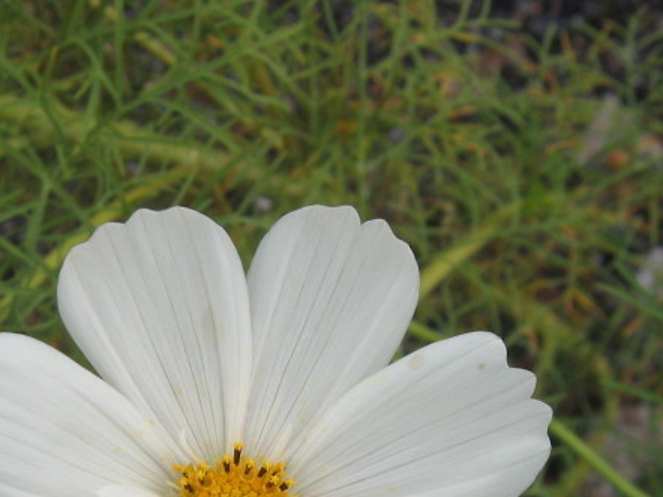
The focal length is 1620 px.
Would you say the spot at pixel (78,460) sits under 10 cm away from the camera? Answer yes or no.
no

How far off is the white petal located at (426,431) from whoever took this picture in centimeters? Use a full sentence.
In camera coordinates, the white petal located at (426,431) has a depth of 18.1 cm.

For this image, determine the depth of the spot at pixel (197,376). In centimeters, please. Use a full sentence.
The distance from the camera to the spot at pixel (197,376) is 18.4 cm.

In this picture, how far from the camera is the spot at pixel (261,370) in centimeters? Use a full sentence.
The range from the camera to the spot at pixel (261,370) is 18.6 cm.

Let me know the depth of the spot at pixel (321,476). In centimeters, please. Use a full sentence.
The distance between the lens and the spot at pixel (321,476) is 19.0 cm.

